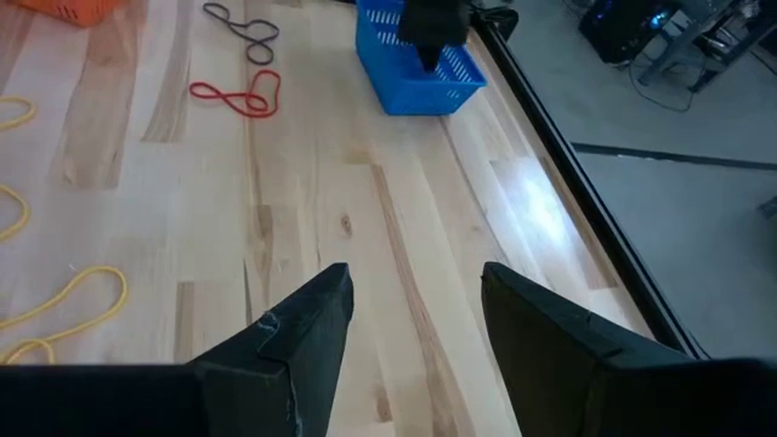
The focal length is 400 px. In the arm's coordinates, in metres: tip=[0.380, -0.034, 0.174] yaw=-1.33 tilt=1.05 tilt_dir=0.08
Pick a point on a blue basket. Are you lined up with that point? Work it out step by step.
Blue basket: pixel (417, 92)
Going straight down, the gripper lands at: (324, 419)
Error right in the image ≈ 0.058 m
Error up in the image ≈ 0.301 m
Image right, in the arm's axes = (cos(yaw), sin(yaw)) = (cos(-1.33), sin(-1.33)) = (0.238, -0.971)
Image up, in the arm's axes = (-sin(yaw), cos(yaw)) = (0.971, 0.238)
Move = error right × image right + error up × image up = 0.058 × (0.238, -0.971) + 0.301 × (0.971, 0.238) = (0.306, 0.015) m
Goal = tip + move = (0.380, -0.034) + (0.306, 0.015) = (0.686, -0.019) m
Distance to move = √(0.306² + 0.015²) = 0.306 m
Lined up (within 0.02 m)? 0.306 ≥ 0.02, so no
